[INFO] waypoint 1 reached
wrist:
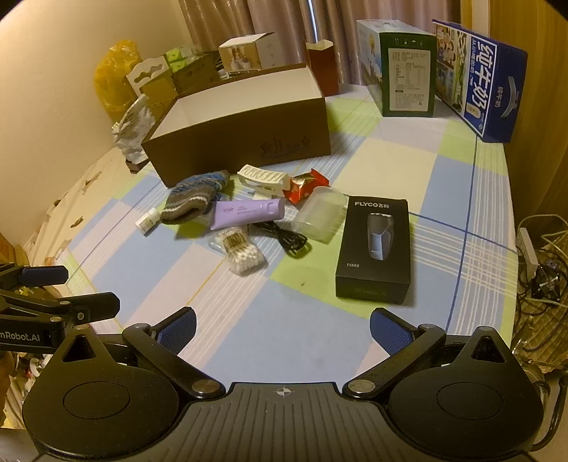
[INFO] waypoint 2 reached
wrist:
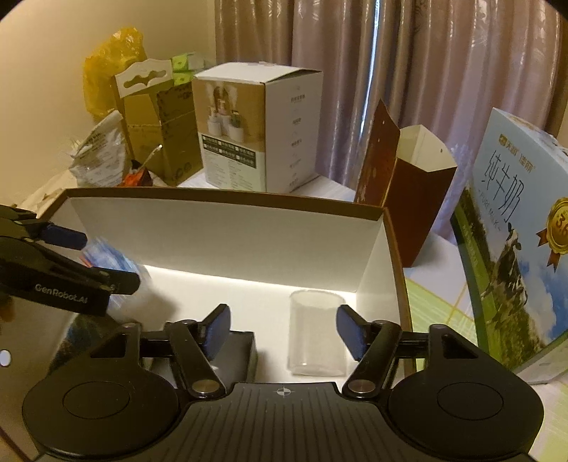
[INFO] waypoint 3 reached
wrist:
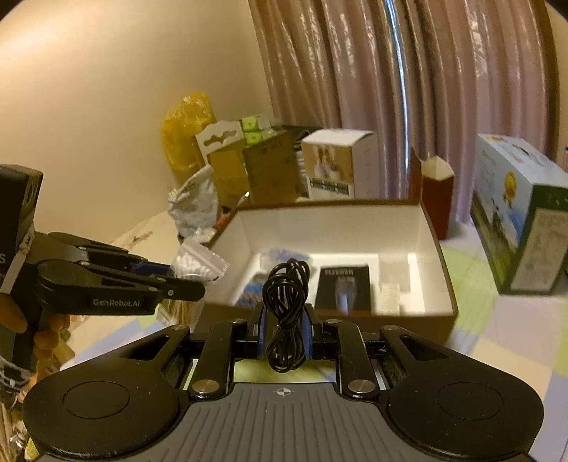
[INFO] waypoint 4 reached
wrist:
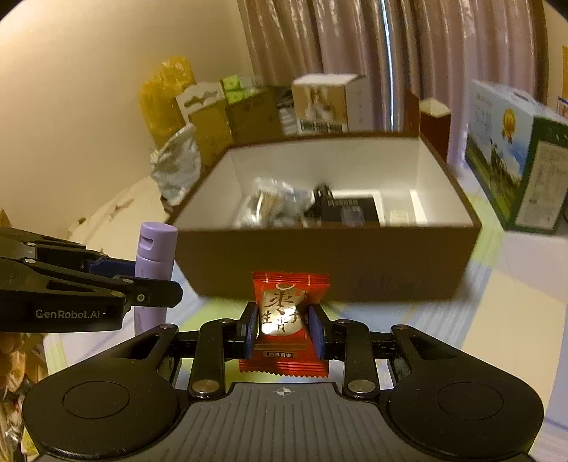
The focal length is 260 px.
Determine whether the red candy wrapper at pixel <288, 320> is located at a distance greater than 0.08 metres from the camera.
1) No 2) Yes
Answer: 2
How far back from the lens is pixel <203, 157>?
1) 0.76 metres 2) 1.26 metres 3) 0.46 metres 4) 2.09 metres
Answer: 2
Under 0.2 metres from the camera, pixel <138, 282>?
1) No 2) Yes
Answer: 2
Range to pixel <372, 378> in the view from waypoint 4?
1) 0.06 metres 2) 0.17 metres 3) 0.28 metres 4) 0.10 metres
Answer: 1
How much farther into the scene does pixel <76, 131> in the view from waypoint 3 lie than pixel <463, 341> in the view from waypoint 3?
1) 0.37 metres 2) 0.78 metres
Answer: 2
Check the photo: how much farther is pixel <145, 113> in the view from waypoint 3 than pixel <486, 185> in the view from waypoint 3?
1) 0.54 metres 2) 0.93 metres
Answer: 2
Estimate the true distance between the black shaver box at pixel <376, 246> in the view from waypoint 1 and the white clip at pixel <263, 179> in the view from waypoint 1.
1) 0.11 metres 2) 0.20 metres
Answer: 2
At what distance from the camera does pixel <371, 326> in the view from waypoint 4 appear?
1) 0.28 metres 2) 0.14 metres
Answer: 1
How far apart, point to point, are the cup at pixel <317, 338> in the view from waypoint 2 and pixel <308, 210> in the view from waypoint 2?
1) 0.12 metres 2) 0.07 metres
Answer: 1
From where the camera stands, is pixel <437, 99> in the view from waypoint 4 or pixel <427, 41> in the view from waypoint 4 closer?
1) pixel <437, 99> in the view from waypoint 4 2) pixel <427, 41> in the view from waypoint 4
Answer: 2
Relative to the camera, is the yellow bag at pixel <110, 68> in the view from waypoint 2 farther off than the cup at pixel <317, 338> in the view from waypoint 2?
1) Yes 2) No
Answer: 1
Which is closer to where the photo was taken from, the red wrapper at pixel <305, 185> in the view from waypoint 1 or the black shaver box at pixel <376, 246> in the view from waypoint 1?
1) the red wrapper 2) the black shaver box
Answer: 2
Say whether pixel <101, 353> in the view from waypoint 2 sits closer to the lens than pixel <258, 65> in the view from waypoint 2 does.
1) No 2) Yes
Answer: 2
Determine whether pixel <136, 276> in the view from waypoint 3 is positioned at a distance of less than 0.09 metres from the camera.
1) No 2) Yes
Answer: 1
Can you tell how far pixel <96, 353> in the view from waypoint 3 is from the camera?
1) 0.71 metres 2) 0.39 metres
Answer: 2
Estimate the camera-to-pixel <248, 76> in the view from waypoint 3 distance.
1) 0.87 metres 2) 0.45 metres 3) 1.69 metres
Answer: 3
